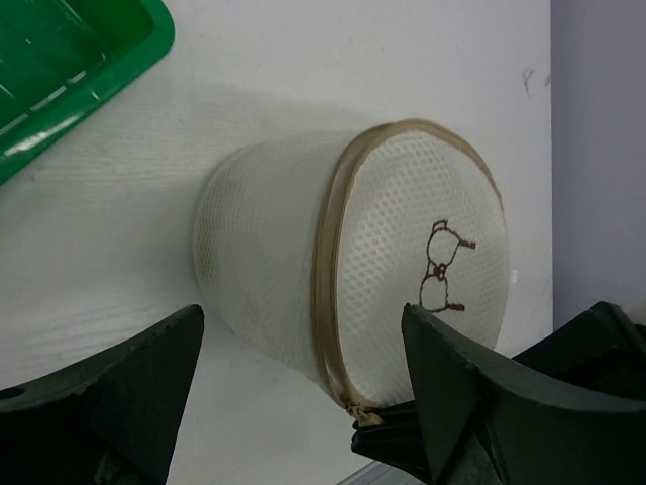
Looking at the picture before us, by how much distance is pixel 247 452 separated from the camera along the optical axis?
1.017ft

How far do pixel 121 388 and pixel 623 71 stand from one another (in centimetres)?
79.9

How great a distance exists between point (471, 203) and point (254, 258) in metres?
0.124

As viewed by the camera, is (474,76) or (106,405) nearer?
(106,405)

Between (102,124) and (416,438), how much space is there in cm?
24.6

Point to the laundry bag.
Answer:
[403, 253]

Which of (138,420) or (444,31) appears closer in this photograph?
(138,420)

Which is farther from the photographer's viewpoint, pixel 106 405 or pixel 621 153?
pixel 621 153

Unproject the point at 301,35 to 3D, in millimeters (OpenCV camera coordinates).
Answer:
(-24, -176, 328)

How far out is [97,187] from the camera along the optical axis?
236 millimetres

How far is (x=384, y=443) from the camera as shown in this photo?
18.1 centimetres

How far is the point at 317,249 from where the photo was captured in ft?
0.564

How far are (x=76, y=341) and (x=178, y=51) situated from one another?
0.197 metres

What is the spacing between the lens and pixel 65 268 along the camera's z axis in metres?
0.227

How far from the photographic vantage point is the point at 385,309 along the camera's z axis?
0.186 metres

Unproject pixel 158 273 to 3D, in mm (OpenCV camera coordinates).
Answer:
(-114, 18, 261)

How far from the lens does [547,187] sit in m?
0.657

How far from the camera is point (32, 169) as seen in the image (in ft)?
0.707
